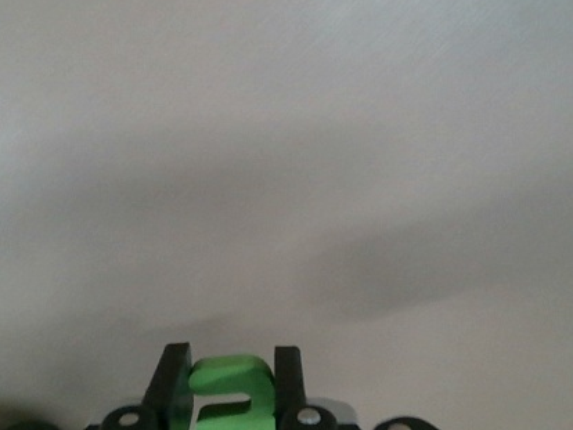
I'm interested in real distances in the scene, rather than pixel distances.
Prompt: dist pixel (x=245, y=242) to pixel (x=309, y=0)?
Response: 9.9cm

Prompt: How far from the camera would you say pixel (x=125, y=140) is?
Response: 21.0cm

Prompt: What's the z-distance of pixel (x=544, y=311) from the camera?
Response: 22.9cm

Prompt: Checking: how far is pixel (x=408, y=39) from my camera right now?
Response: 20.2cm

Prompt: Give the depth of pixel (x=309, y=0) relative to the camera.
Response: 19.8cm

Prompt: In this photo, does pixel (x=220, y=216) lie less than 30cm from the point the shot was taken from?
Response: yes

Prompt: Quick check: how far is pixel (x=125, y=140) from pixel (x=544, y=311)?
Response: 18.7cm

Prompt: How far into the scene is pixel (x=83, y=405), counting from the camera?
Response: 23.8cm

